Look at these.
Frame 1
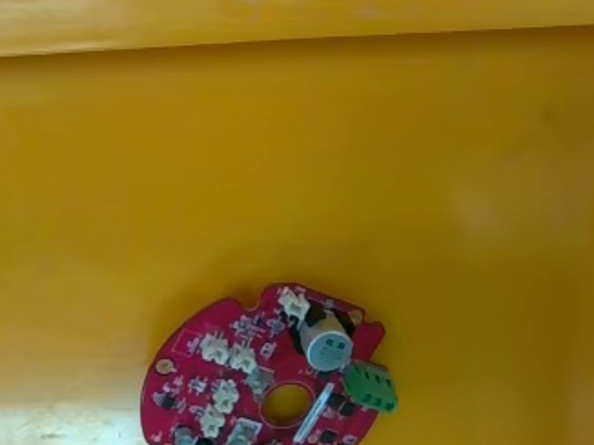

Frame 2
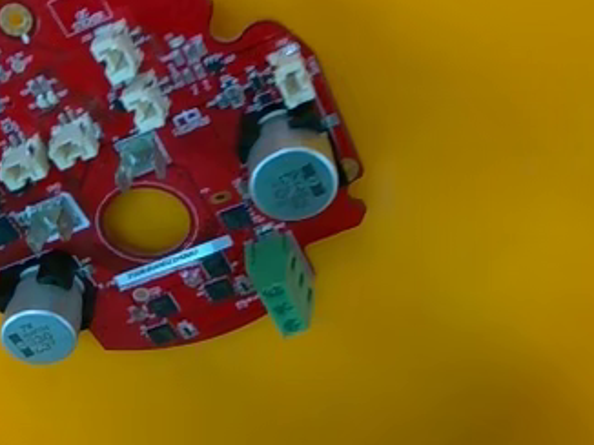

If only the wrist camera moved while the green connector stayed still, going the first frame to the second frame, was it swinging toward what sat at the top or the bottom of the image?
the bottom

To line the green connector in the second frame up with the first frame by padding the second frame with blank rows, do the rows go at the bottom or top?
top

